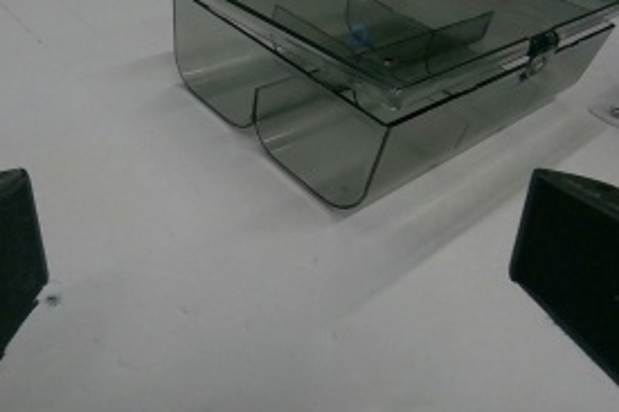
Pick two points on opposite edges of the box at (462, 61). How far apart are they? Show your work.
Actual size ≈ 20.3 cm
Endpoints: (199, 98), (605, 42)
Size in pixels = √((605 − 199)² + (98 − 42)²) = 410 px
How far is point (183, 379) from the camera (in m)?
0.134
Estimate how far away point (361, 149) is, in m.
0.163
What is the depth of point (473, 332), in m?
0.157
